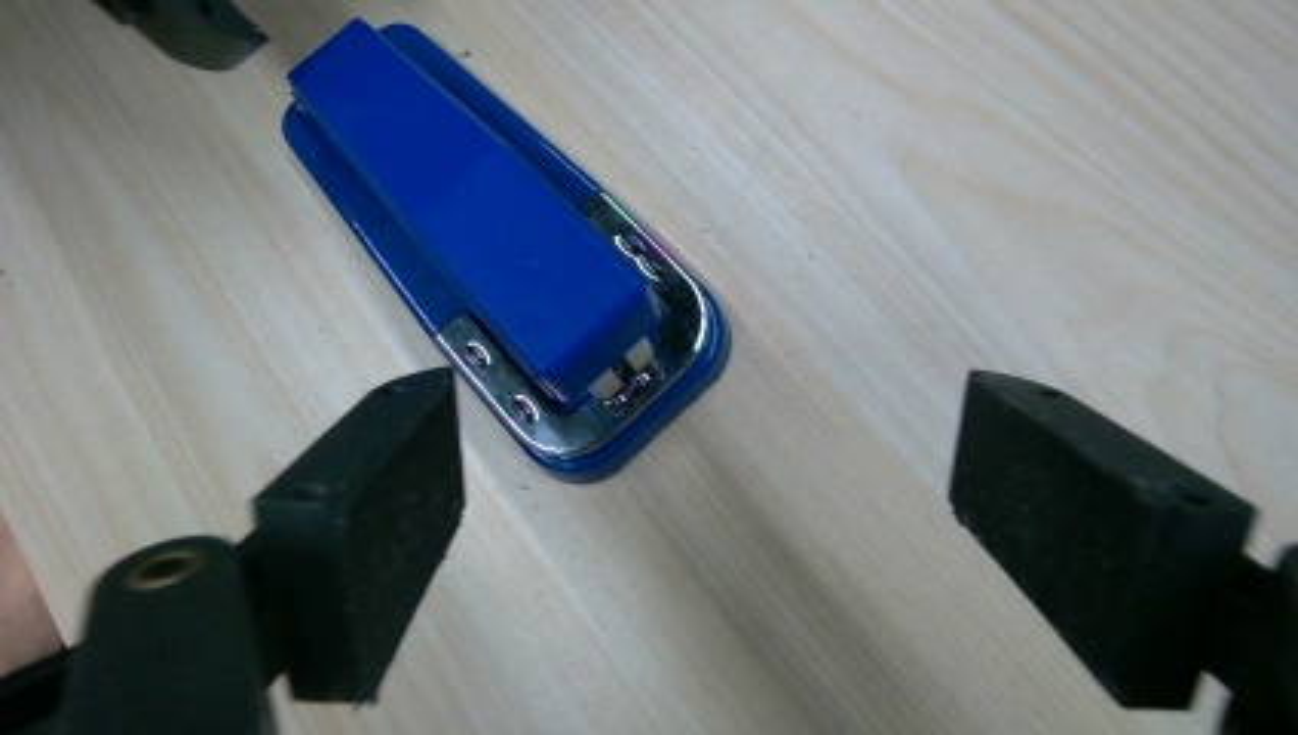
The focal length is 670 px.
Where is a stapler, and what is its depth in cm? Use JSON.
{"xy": [570, 316], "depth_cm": 10.4}
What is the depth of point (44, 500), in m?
0.173
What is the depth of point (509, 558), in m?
0.157
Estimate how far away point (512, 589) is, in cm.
15.5
